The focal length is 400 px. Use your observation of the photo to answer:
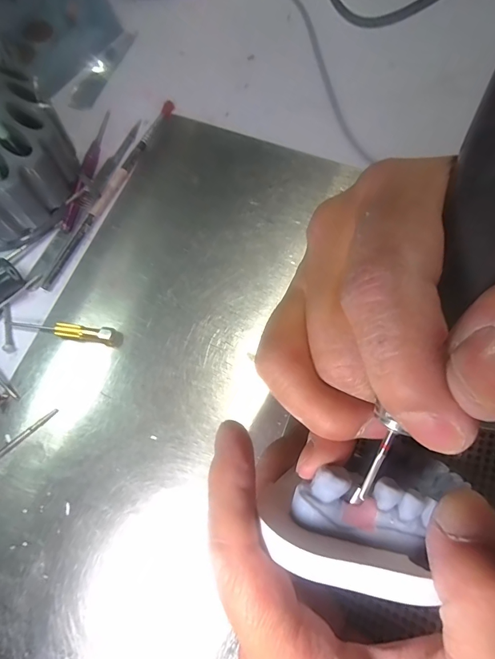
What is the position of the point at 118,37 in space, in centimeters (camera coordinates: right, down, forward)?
(-9.9, -22.3, 31.4)

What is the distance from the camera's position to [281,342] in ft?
0.410

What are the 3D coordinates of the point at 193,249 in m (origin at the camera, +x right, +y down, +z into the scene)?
(-0.033, -0.049, 0.248)

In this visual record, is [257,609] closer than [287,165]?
Yes

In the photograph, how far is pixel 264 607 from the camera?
107 millimetres

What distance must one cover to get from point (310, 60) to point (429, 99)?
0.303 feet

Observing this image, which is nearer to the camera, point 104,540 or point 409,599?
point 409,599

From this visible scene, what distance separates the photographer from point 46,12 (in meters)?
0.308

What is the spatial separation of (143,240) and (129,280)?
2.8 centimetres

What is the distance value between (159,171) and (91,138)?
5.9cm

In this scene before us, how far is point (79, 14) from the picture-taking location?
30.6 centimetres

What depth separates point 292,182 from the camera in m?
0.268

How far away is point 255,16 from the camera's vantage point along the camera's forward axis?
1.075ft

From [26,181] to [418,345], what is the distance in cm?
22.3

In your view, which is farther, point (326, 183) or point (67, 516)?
point (326, 183)

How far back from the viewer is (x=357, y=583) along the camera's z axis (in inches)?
4.31

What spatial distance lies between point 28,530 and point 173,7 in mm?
386

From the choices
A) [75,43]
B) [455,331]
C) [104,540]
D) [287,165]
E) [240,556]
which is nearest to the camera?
[455,331]

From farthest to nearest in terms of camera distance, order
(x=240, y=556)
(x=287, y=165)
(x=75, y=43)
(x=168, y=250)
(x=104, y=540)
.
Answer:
(x=75, y=43) → (x=287, y=165) → (x=168, y=250) → (x=104, y=540) → (x=240, y=556)

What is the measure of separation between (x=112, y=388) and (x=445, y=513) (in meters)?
0.170

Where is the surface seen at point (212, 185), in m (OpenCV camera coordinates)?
(-0.023, -0.094, 0.267)

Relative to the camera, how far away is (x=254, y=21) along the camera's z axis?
0.326 meters

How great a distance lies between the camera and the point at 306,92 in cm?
29.8
